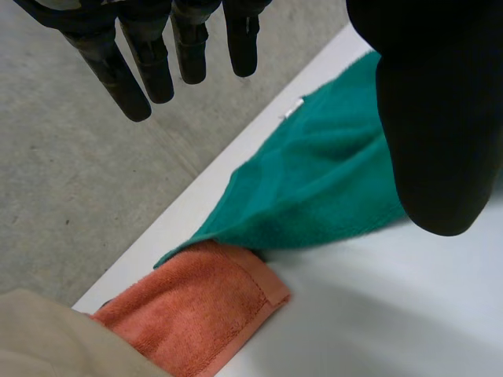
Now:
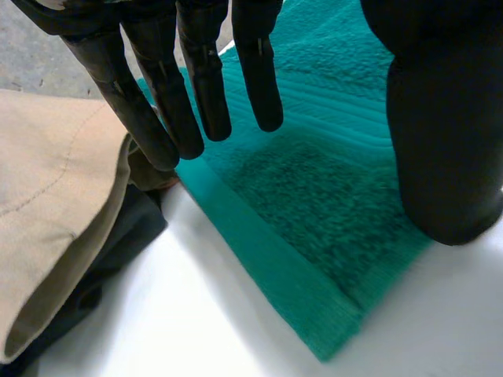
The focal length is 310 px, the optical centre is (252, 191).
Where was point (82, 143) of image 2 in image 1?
out of view
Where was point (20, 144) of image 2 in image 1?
out of view
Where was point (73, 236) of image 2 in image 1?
out of view
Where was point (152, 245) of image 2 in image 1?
out of view
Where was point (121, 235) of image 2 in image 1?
out of view
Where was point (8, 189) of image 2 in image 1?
out of view
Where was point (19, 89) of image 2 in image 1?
out of view
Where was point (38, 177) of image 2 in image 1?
out of view
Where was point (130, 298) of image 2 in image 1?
out of view
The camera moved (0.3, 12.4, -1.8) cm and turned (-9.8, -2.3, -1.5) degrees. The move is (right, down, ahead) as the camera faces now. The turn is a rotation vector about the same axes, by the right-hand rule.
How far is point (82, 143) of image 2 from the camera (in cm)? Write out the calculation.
In image 1: out of view, so can't triangulate
Depth ≈ 17.7 cm
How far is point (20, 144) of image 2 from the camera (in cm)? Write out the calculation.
In image 1: out of view, so can't triangulate
Depth ≈ 17.6 cm
